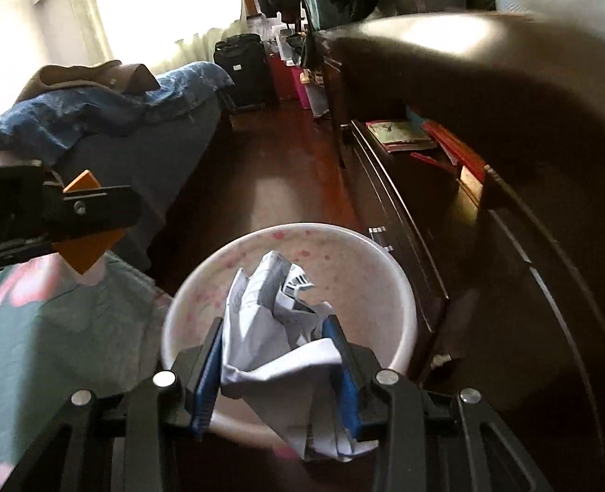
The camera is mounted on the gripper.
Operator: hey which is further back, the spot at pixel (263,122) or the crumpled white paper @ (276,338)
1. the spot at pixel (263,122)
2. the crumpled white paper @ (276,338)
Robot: 1
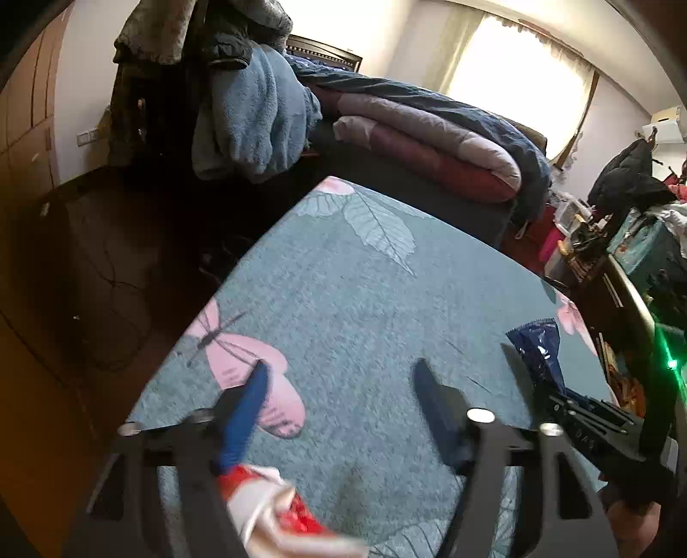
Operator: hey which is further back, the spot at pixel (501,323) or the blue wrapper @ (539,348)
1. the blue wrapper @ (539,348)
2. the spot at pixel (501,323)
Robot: 2
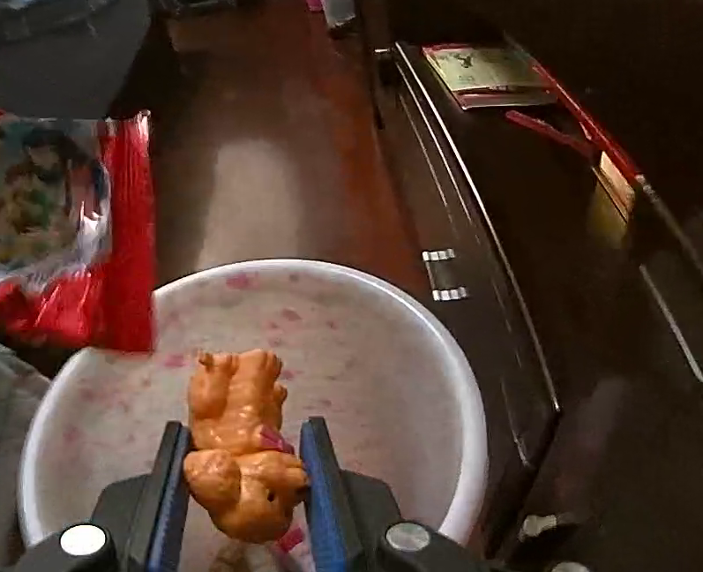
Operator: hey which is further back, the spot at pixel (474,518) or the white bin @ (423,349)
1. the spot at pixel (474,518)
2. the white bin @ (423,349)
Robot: 2
